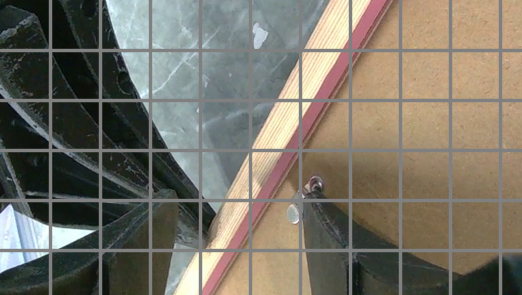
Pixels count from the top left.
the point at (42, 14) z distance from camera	13.8 cm
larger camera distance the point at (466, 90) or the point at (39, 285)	The point at (466, 90)
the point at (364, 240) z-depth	9.4 cm
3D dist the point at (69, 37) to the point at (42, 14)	1.1 cm
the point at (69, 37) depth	14.1 cm
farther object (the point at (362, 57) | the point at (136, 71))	The point at (136, 71)
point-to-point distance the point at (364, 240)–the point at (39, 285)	6.6 cm
